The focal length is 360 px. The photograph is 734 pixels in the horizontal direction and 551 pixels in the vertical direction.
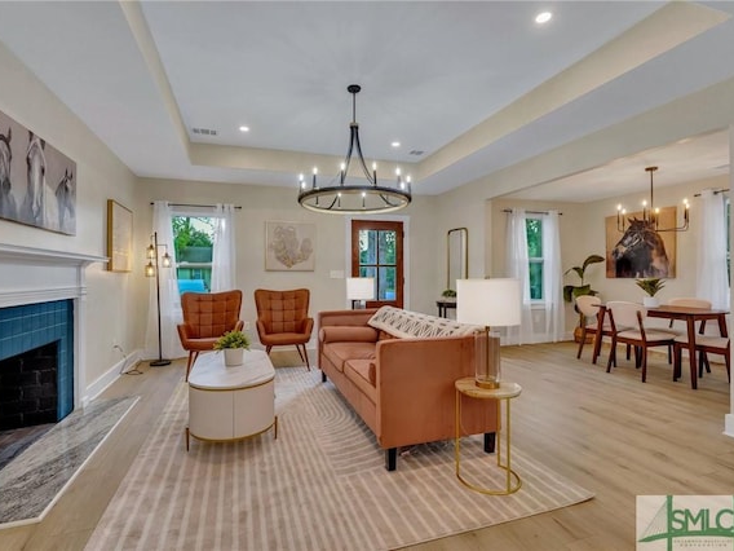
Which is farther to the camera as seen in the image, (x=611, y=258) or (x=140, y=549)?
(x=611, y=258)

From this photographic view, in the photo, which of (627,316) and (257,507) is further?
(627,316)

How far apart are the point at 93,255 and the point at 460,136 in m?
4.11

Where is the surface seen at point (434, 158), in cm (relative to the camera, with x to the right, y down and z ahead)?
(92, -160, 502)

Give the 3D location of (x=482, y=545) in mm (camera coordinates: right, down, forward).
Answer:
(501, 1173, 1607)

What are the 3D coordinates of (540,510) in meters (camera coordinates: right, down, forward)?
(0.86, 1.16, 1.84)

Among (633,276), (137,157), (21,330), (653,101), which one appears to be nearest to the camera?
(21,330)

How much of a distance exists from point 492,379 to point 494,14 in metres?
2.23

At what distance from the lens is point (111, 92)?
105 inches

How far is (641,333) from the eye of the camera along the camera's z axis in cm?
417

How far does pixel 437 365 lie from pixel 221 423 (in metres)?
1.40

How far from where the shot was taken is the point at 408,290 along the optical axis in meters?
6.32

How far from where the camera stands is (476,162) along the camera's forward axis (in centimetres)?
452

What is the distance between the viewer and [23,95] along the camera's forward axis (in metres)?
2.32

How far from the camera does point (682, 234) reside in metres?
5.38

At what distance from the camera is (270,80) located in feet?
9.97

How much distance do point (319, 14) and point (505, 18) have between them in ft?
3.86

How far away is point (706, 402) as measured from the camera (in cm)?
338

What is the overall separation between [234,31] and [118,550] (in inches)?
116

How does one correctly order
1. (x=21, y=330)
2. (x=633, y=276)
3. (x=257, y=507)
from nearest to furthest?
(x=257, y=507), (x=21, y=330), (x=633, y=276)

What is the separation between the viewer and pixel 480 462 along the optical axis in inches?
90.8

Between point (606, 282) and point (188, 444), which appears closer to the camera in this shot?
point (188, 444)

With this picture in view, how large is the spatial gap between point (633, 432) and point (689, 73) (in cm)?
255
